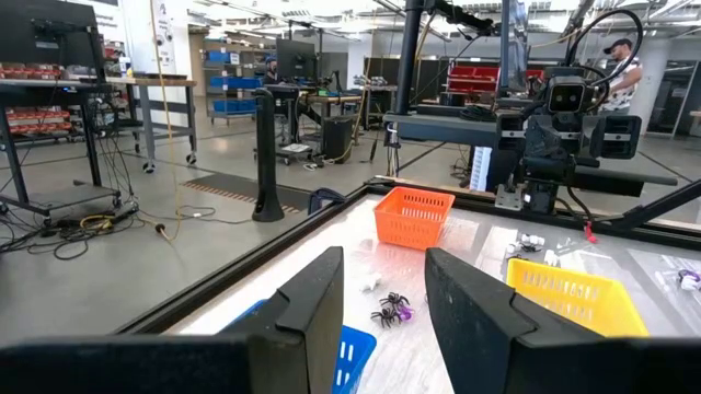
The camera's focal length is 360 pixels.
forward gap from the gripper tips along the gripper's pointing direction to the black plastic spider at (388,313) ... 23.2 centimetres.
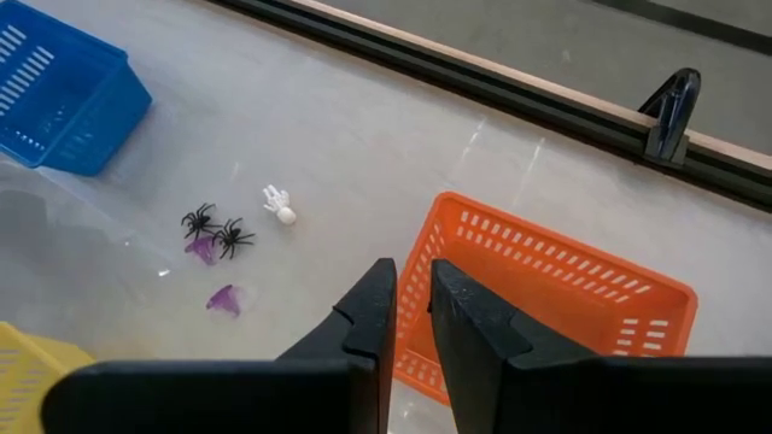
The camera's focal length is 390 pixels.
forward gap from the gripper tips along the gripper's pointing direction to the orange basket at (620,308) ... 12.3 centimetres.
